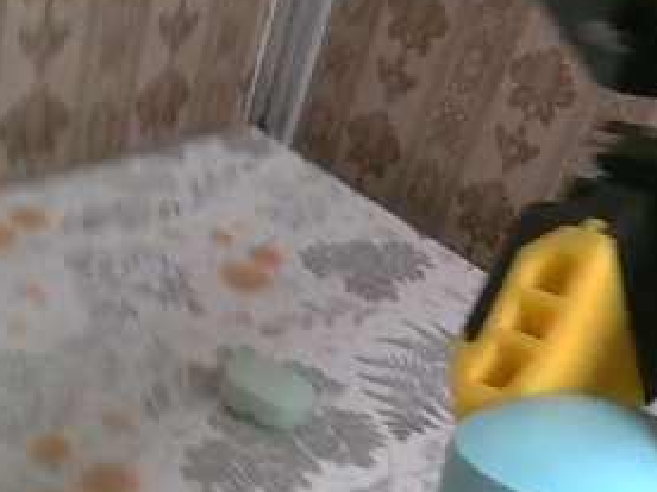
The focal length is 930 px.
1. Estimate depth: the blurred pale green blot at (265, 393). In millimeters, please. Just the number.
582
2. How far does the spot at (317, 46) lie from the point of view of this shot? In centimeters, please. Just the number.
97.4
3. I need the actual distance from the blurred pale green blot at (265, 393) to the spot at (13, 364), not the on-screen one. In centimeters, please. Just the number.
15.0
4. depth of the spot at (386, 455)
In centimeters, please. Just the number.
59.9
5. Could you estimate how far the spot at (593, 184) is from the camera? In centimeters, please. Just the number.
21.4
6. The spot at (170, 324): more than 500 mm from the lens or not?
Yes
